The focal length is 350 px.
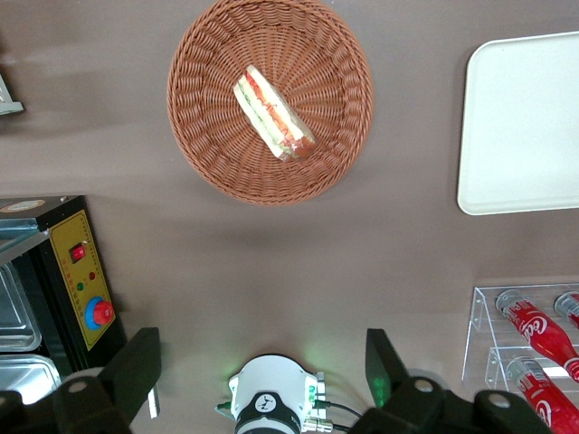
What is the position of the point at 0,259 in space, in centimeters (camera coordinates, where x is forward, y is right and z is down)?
(44.4, -37.1, 4.9)

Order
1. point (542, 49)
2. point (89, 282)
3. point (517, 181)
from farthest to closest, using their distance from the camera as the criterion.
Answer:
1. point (89, 282)
2. point (517, 181)
3. point (542, 49)

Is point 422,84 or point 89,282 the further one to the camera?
point 89,282

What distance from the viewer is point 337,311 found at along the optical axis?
26.95 inches

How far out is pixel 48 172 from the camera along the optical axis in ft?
1.98

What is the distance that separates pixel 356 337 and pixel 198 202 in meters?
0.41

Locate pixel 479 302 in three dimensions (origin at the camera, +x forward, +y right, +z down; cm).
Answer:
(66.1, 35.4, 15.3)

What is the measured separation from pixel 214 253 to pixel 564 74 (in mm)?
624

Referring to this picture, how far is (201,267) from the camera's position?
661mm

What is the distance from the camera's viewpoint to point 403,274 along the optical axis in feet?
2.13

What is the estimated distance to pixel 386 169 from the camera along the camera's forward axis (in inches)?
22.74

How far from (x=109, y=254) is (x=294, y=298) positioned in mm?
361

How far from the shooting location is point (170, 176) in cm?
59.7

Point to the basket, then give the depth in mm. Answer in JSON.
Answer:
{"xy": [209, 154], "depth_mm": 552}

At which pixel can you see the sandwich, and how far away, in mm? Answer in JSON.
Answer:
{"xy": [274, 112], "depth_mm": 459}

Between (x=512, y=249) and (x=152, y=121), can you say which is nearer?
(x=152, y=121)

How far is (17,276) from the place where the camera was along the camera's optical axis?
52.1 cm

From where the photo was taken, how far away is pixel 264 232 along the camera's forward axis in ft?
2.06

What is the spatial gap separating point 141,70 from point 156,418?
0.75 meters
